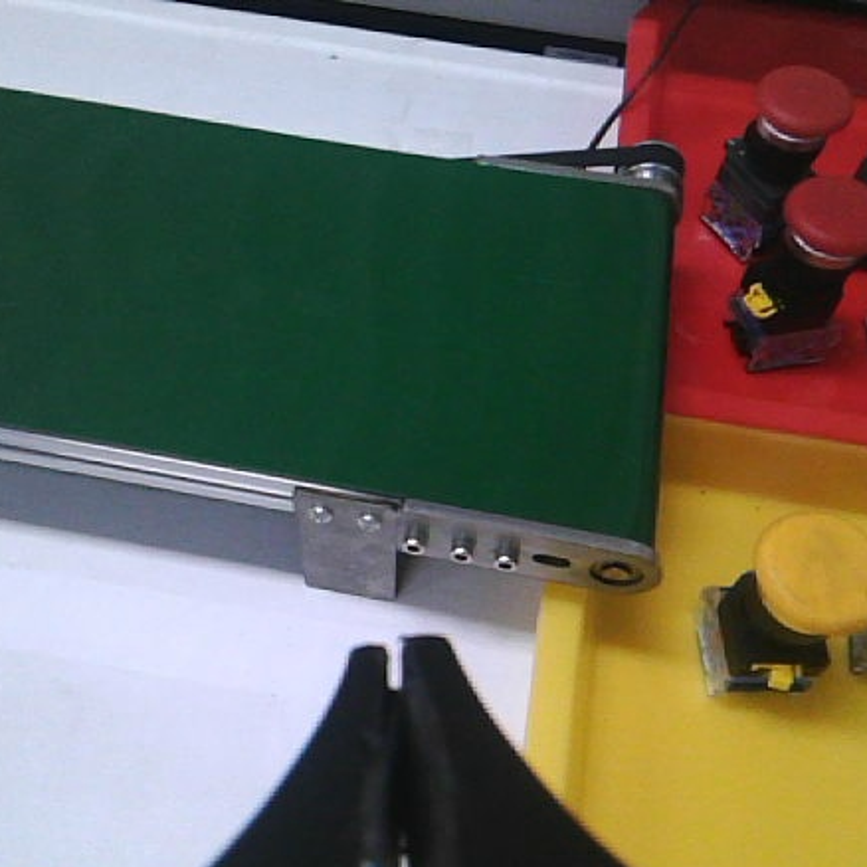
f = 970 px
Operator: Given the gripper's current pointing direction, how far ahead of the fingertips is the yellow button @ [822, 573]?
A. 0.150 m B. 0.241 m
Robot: A
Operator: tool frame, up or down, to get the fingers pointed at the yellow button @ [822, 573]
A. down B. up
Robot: A
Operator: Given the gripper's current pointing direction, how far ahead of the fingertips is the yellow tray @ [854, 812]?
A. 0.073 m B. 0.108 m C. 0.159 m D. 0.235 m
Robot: C
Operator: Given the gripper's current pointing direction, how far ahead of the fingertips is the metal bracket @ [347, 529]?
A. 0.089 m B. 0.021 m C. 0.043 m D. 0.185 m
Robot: D
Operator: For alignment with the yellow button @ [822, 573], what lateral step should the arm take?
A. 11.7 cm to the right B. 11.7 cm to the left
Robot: A
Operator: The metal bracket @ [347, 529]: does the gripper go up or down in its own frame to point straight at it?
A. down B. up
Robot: A
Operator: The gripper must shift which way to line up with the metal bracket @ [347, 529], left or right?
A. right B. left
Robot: B
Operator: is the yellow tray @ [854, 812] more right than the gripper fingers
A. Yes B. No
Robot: A
